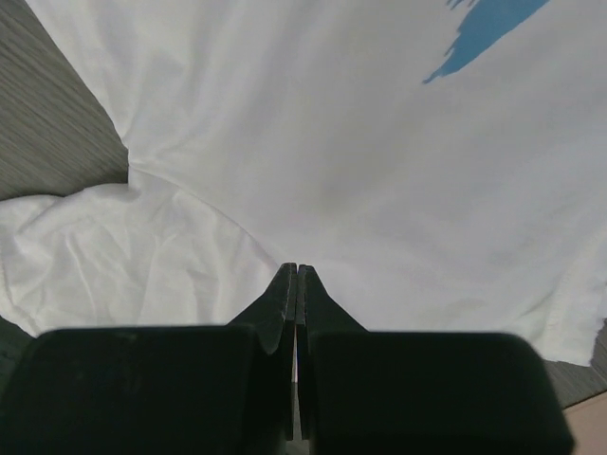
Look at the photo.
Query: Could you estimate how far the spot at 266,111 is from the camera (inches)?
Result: 6.2 in
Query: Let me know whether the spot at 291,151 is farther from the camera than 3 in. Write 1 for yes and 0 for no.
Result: 1
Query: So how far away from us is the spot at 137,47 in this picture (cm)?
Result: 15.0 cm
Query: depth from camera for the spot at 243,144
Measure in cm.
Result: 16.7 cm
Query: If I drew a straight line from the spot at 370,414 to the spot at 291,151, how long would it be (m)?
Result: 0.146 m
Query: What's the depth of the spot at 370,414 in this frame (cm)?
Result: 3.0 cm
